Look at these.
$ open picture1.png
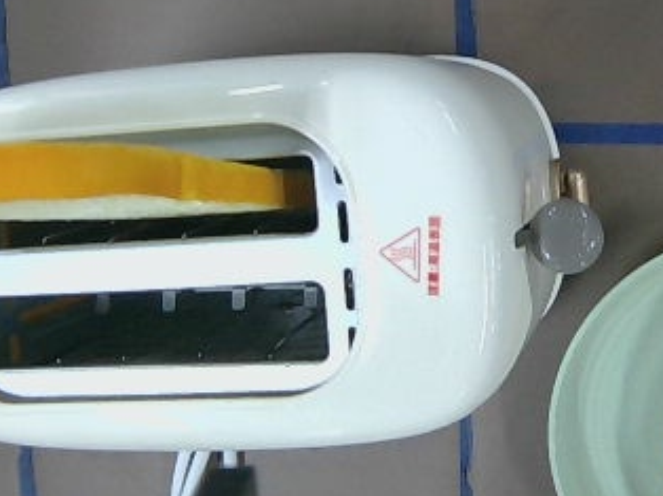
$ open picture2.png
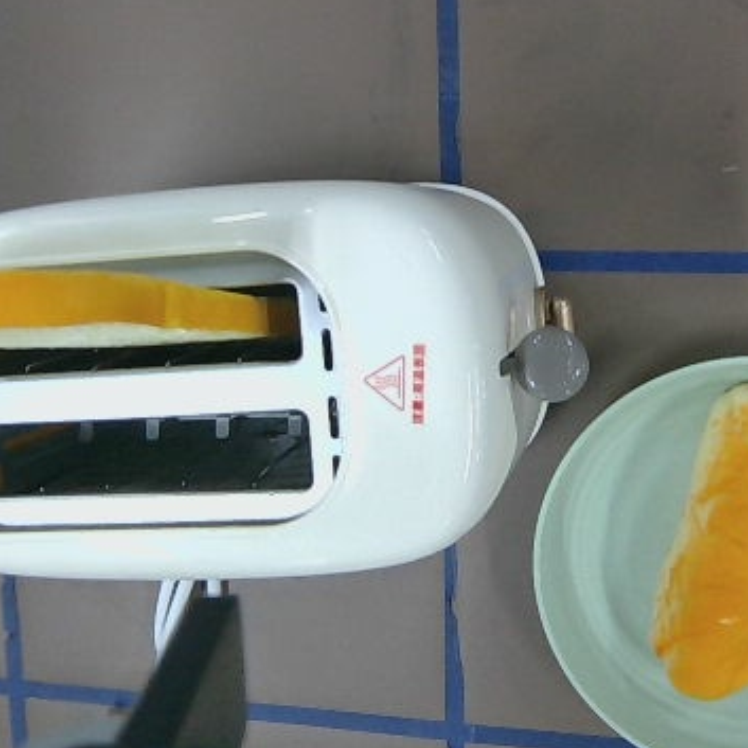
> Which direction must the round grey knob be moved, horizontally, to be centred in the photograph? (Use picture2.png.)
Left.
